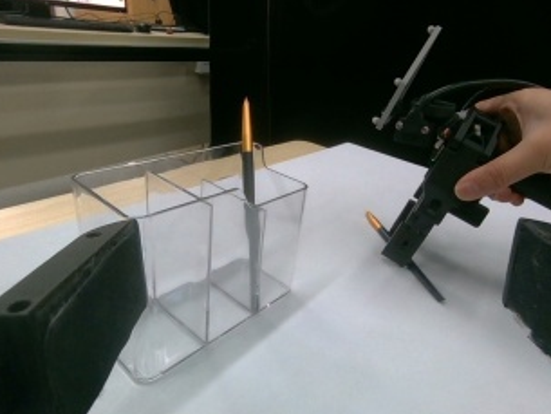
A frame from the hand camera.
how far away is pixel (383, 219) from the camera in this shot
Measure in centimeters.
Pixel (383, 219) sits about 42.1 cm away.
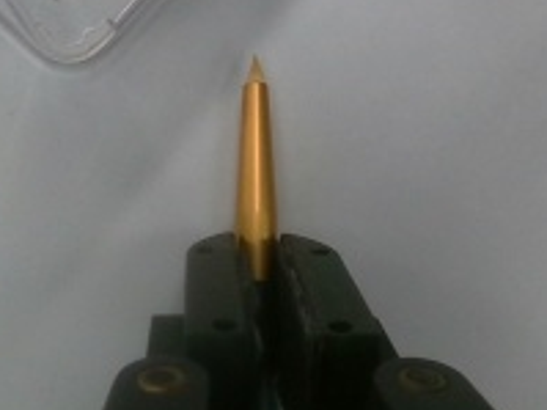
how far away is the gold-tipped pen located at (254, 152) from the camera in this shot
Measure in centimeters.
The gold-tipped pen located at (254, 152) sits about 10.9 cm away.
